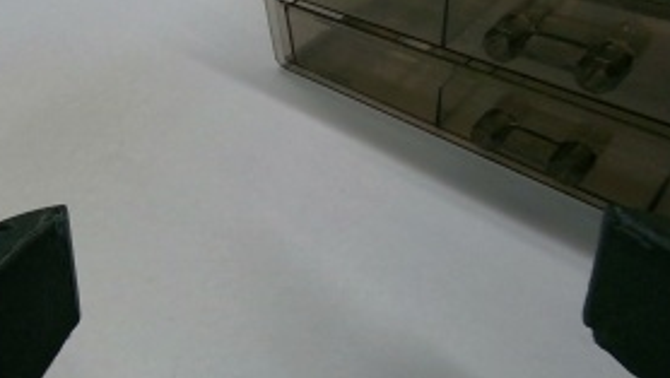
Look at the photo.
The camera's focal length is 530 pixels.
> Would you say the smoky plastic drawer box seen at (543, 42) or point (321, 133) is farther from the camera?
point (321, 133)
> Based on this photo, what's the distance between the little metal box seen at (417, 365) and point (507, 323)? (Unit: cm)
can't see any little metal box
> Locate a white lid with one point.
not found
